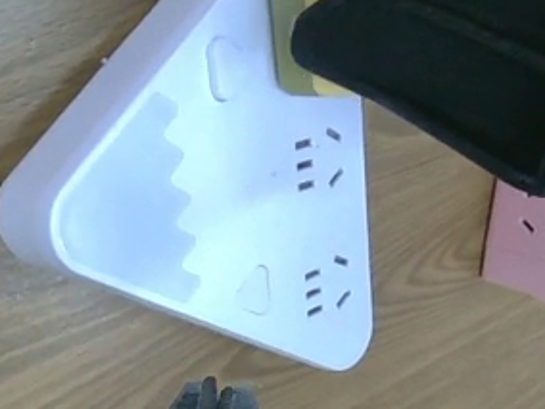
- the spot at x=461, y=85 camera range (inches): 7
- the spot at x=116, y=227/the spot at x=62, y=323 farther from lens: spot at x=62, y=323
- the white socket at x=189, y=210 observed depth (inches): 8
- the white socket at x=189, y=210 to the spot at x=461, y=85 straight line (inches): 3
- camera depth of the spot at x=457, y=16 (inches): 7
